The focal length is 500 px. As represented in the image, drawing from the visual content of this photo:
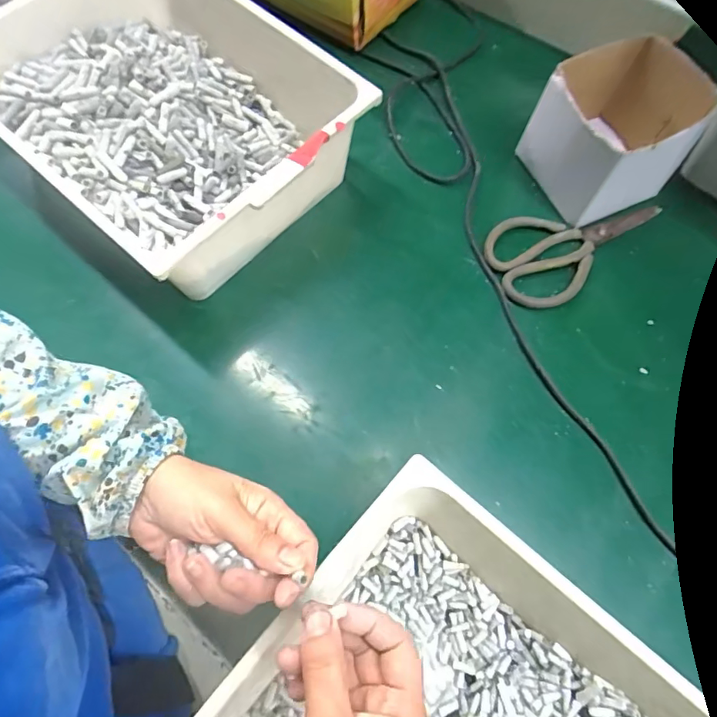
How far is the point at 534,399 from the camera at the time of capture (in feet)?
1.615

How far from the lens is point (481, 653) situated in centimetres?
39.4

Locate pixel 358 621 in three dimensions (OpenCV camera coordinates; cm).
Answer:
(0.0, 13.9, 26.6)

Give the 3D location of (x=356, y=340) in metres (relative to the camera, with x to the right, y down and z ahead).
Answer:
(-0.002, -0.019, 0.519)

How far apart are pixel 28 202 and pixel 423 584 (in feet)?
1.916

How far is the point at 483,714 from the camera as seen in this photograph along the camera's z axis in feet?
1.242

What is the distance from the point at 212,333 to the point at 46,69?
32.2 cm

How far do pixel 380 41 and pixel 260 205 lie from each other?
0.370 meters

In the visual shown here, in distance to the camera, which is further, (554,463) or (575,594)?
(554,463)

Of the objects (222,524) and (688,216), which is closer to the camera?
(222,524)

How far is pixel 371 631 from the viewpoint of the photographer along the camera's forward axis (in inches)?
10.46

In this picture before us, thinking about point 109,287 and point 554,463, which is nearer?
point 554,463

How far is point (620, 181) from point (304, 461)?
42.3 cm

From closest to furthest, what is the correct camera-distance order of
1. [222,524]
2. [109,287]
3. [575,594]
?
[222,524] → [575,594] → [109,287]

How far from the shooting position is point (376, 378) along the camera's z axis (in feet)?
1.652

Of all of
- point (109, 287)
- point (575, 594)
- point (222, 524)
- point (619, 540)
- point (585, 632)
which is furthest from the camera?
point (109, 287)

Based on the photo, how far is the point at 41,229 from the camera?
0.567m

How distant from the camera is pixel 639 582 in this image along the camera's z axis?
0.431 metres

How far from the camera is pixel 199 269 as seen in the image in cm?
47.5

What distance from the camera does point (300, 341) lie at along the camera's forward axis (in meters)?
0.521

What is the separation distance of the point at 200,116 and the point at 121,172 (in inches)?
4.87

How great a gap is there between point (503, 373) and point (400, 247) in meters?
0.178

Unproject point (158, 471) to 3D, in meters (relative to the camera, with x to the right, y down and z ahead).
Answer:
(-0.115, 0.065, 0.290)
